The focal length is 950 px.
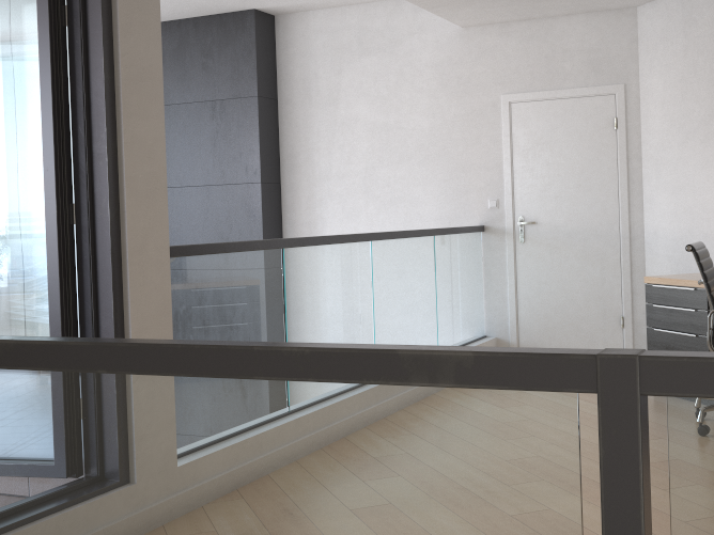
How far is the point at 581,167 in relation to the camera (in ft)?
23.5

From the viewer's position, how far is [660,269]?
6816 mm

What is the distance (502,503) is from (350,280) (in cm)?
426

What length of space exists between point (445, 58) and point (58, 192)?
458cm

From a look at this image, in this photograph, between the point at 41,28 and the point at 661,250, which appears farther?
the point at 661,250

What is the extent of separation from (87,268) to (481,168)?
14.4 feet

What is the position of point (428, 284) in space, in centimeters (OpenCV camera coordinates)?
(49, 12, 656)

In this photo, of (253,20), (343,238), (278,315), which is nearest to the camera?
(278,315)

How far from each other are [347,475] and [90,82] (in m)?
2.68

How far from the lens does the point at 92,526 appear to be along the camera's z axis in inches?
63.4

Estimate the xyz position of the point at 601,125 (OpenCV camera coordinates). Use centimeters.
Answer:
(186, -108, 707)

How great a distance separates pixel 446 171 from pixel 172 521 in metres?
6.33

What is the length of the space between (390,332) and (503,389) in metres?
4.77

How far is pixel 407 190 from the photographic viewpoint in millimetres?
7834

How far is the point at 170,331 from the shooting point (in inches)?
154

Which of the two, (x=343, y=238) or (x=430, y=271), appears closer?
(x=343, y=238)

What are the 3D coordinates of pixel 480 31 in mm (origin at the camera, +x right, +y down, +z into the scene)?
(985, -1888, 7460)

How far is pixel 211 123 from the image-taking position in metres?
8.30

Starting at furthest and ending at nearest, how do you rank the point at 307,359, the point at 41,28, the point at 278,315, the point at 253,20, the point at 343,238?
the point at 253,20
the point at 343,238
the point at 278,315
the point at 41,28
the point at 307,359

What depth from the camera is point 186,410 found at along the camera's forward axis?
59.4 inches

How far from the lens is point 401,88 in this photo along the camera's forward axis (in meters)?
7.80

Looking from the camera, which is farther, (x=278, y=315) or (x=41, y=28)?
(x=278, y=315)

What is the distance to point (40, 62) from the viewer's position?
3630 millimetres
